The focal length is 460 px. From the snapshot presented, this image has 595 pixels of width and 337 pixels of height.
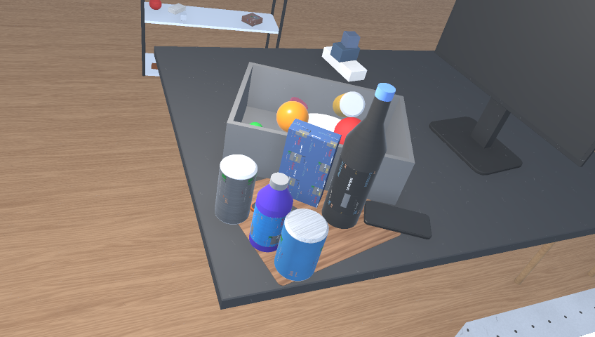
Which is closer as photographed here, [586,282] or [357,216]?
[357,216]

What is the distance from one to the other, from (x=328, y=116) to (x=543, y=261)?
137.3cm

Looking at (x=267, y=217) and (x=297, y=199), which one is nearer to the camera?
(x=267, y=217)

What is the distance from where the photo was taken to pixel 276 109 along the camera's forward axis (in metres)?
1.165

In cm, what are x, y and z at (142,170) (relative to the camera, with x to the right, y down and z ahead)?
(-63.4, 1.0, 189.0)

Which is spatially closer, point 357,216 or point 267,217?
point 267,217

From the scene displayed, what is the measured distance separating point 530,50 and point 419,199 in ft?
1.403

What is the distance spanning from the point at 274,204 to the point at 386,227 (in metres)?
0.281

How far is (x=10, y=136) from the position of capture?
74.42 inches

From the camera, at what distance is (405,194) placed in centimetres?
103.4

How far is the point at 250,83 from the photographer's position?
1.126 meters

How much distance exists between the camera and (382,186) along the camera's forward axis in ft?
3.176

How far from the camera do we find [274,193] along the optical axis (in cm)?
76.0

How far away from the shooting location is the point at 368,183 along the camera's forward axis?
0.842 meters

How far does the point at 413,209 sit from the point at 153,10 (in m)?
1.866

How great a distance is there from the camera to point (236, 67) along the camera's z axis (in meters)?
1.308

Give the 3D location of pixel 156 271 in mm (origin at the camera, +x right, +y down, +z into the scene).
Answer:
(-470, 344, 1549)
